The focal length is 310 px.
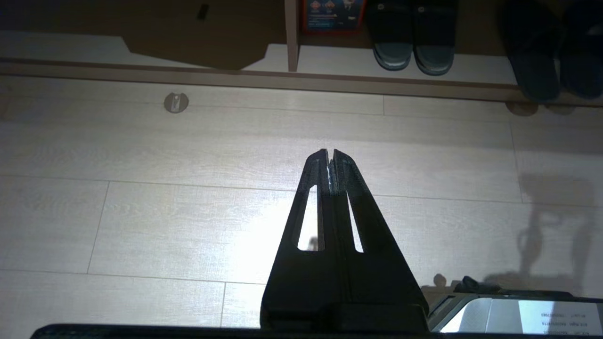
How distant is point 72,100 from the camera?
735 mm

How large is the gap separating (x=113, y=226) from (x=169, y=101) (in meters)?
0.312

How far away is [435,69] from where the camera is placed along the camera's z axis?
66.0 centimetres

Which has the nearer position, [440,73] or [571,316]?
[571,316]

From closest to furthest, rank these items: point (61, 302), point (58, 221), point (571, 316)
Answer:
point (571, 316)
point (61, 302)
point (58, 221)

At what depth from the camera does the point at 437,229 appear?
26.09 inches

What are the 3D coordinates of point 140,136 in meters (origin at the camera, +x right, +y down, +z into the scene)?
(-0.382, -0.089, 0.714)

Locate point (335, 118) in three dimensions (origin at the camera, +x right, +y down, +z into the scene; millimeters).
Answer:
(78, -133, 731)

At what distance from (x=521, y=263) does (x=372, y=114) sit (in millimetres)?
458

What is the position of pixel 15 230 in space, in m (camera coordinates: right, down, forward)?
(-0.626, 0.122, 0.659)

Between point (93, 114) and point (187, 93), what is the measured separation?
0.227 m

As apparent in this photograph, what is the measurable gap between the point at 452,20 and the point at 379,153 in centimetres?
34.2

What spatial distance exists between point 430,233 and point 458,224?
6.6 centimetres

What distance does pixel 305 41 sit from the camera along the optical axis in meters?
0.699

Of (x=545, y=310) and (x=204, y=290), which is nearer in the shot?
(x=545, y=310)

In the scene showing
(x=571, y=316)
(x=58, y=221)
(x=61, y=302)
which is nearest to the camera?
(x=571, y=316)

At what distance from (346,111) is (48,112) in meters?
0.718

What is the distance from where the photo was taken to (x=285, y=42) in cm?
70.0

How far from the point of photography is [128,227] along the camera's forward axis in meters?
0.655

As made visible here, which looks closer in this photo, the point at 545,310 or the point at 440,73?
the point at 545,310

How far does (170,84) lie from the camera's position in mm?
750

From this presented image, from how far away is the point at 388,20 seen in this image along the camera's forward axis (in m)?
0.678

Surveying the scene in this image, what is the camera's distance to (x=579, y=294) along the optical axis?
63.1 centimetres
